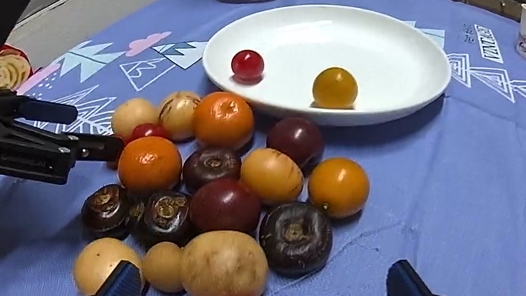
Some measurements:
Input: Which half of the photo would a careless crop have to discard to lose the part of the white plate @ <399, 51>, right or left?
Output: right
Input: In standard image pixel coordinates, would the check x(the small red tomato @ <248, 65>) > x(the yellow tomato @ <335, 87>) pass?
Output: no
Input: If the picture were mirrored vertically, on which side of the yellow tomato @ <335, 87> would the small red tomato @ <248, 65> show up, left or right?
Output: left
